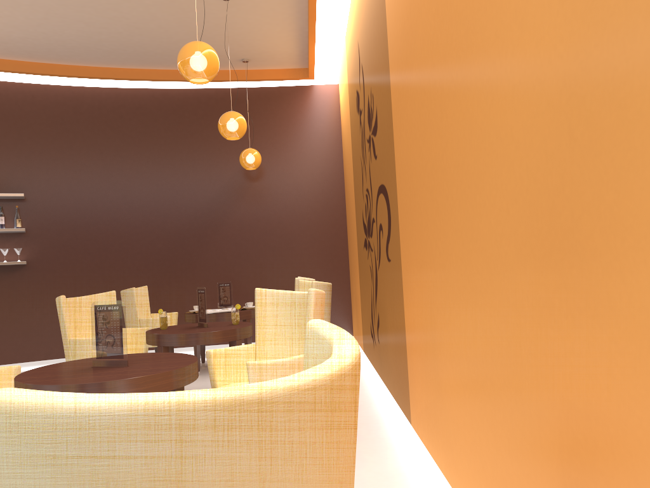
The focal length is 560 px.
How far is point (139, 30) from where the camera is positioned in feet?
21.6

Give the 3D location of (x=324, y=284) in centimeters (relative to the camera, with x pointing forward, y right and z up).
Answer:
(464, -1, -33)

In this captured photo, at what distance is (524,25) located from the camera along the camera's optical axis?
1.45m

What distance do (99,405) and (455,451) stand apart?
2.14 meters

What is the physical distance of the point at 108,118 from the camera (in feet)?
25.8

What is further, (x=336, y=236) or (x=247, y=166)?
(x=336, y=236)

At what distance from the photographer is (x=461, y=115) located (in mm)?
2070

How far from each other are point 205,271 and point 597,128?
730cm

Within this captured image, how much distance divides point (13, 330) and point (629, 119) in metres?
7.89

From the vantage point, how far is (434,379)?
2.78m

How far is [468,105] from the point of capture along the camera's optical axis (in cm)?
198

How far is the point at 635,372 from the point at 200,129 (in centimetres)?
771

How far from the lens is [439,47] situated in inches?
91.7

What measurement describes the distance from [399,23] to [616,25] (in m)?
2.32

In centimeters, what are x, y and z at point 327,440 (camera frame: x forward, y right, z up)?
(78, 0, -27)

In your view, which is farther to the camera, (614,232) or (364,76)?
(364,76)

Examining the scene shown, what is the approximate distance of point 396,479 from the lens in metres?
2.94

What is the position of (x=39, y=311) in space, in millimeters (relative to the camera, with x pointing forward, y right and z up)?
(7431, -3775, -892)

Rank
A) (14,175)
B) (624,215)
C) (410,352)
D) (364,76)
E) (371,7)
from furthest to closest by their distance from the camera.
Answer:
1. (14,175)
2. (364,76)
3. (371,7)
4. (410,352)
5. (624,215)

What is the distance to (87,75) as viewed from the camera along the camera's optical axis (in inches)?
298

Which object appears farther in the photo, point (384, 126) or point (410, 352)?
point (384, 126)

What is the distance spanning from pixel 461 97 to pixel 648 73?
113 centimetres

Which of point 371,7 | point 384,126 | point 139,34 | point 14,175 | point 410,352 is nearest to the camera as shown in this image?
point 410,352
